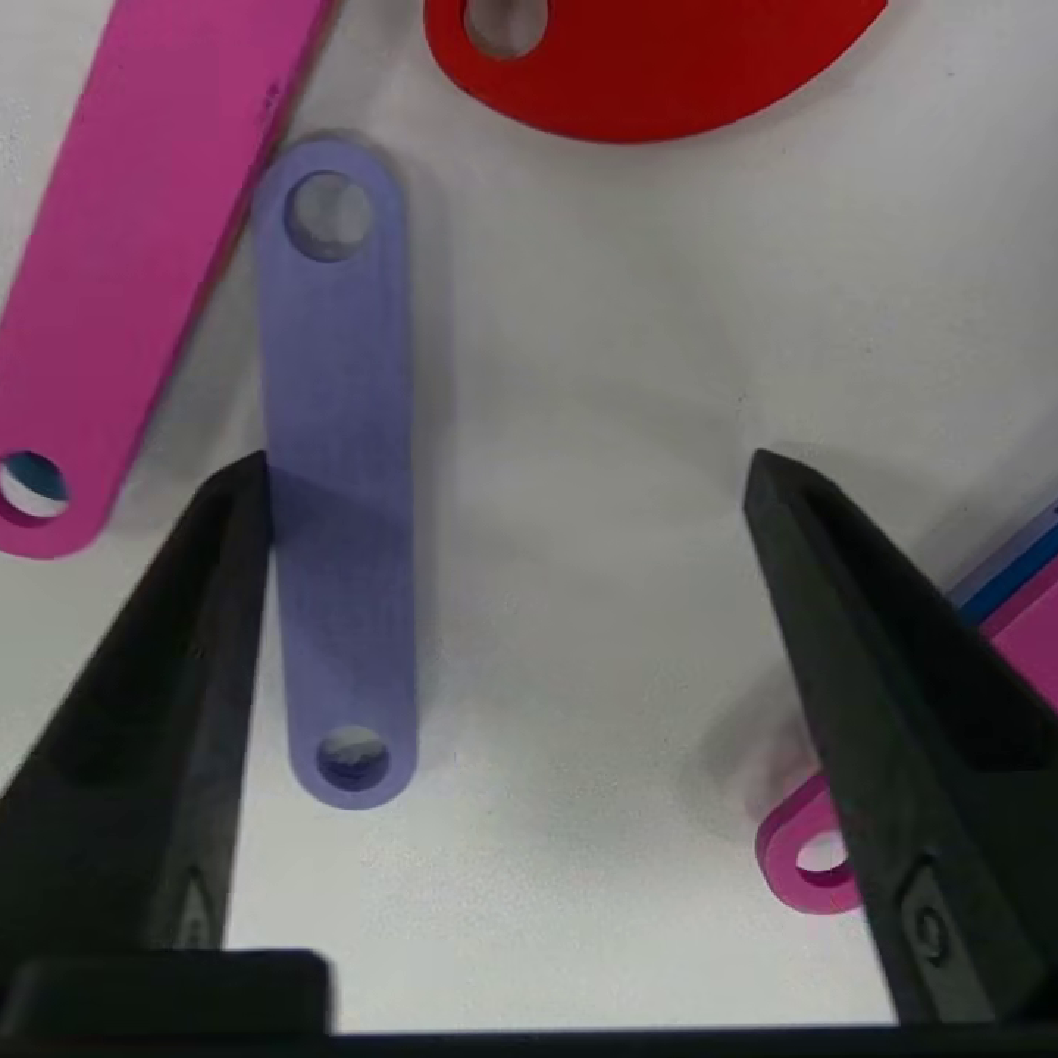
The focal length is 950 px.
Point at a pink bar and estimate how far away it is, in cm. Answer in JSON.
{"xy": [146, 266], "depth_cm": 10.7}
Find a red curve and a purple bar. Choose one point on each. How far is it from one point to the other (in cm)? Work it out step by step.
Red curve: at (647, 68), depth ≈ 10.6 cm
Purple bar: at (337, 470), depth ≈ 12.0 cm
Gap across the image ≈ 5.8 cm
Depth gap = 12.0 − 10.6 = 1.4 cm
Distance = √(gap across the image² + depth gap²) = √(5.8² + 1.4²) = 6.0 cm
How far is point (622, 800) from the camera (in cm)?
14.2
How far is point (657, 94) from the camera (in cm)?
10.7
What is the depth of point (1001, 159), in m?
0.116
